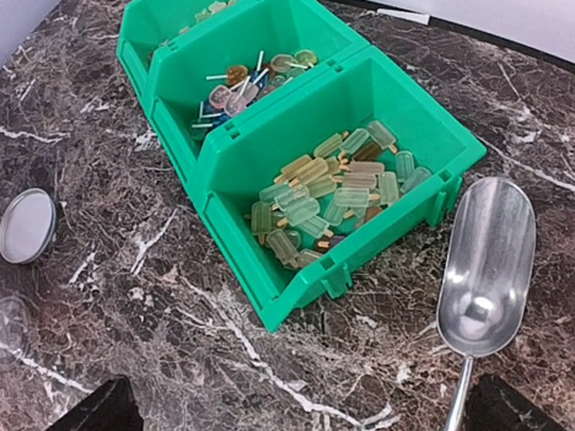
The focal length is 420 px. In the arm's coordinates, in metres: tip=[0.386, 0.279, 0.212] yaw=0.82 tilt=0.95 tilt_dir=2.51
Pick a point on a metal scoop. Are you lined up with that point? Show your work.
Metal scoop: at (492, 241)
Where the gripper would land if lowered vertically: (353, 400)
Gap right in the image ≈ 0.097 m
Gap up in the image ≈ 0.091 m
Image right, in the arm's axes = (cos(yaw), sin(yaw)) = (cos(0.82), sin(0.82)) = (0.682, 0.731)
Image up, in the arm's axes = (-sin(yaw), cos(yaw)) = (-0.731, 0.682)
Move = gap right * image right + gap up * image up = 0.097 * (0.682, 0.731) + 0.091 * (-0.731, 0.682) = (0.000, 0.133) m
Goal = tip + move = (0.386, 0.279) + (0.000, 0.133) = (0.386, 0.412) m
Distance to move = sqrt(0.000^2 + 0.133^2) = 0.133 m
Lined up (within 0.02 m)? 0.133 >= 0.02, so no
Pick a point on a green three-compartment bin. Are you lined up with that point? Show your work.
Green three-compartment bin: at (355, 87)
Where the gripper would land if lowered vertically: (353, 400)
Gap right in the image ≈ 0.018 m
Gap up in the image ≈ 0.220 m
Image right, in the arm's axes = (cos(yaw), sin(yaw)) = (cos(0.82), sin(0.82)) = (0.682, 0.731)
Image up, in the arm's axes = (-sin(yaw), cos(yaw)) = (-0.731, 0.682)
Move = gap right * image right + gap up * image up = 0.018 * (0.682, 0.731) + 0.220 * (-0.731, 0.682) = (-0.149, 0.163) m
Goal = tip + move = (0.386, 0.279) + (-0.149, 0.163) = (0.237, 0.442) m
Distance to move = sqrt((-0.149)^2 + 0.163^2) = 0.221 m
Lined up (within 0.02 m)? 0.221 >= 0.02, so no
